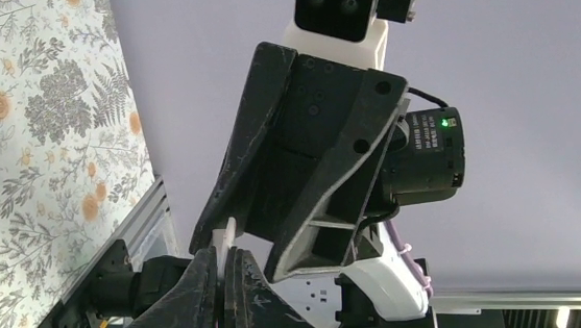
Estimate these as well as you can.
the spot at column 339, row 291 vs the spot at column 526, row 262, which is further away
The spot at column 526, row 262
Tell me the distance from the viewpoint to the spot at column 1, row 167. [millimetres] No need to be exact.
442 mm
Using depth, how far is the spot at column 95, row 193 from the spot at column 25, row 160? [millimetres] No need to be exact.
150 mm
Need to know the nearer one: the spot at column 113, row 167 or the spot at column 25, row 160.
The spot at column 25, row 160
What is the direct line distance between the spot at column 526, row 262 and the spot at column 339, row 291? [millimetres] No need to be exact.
481 mm
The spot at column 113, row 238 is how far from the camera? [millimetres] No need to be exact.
656 mm
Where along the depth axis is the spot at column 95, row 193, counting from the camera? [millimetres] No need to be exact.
622 mm
